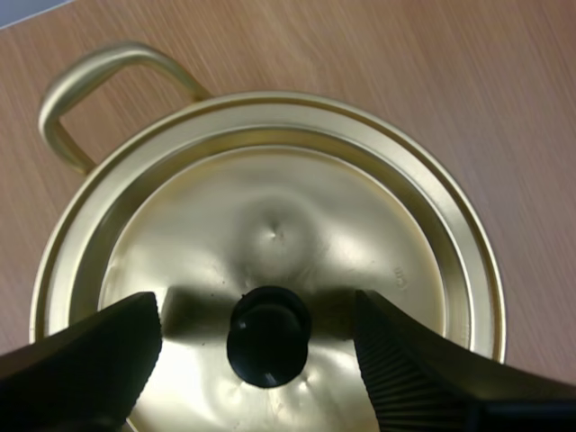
is the black knob located at [268, 336] nearer to camera compared to the spot at [438, 286]
Yes or no?

yes

Seen from the camera, which is farther off, the spot at [503, 113] or the spot at [216, 389]?

the spot at [503, 113]

What's the depth to the spot at [84, 132]? No need to be exact.

about 23 cm

Guess how far the spot at [225, 136] is from the lens. No need to be exact.

about 14 cm

Depth estimate for the spot at [194, 222], please. No need to be exact.

about 14 cm

Let me check the distance from the spot at [438, 286] to the black knob located at [268, 336]. No need to be exact.

about 8 cm

Camera-to-spot at [492, 154] range? No need to be exact.

about 24 cm

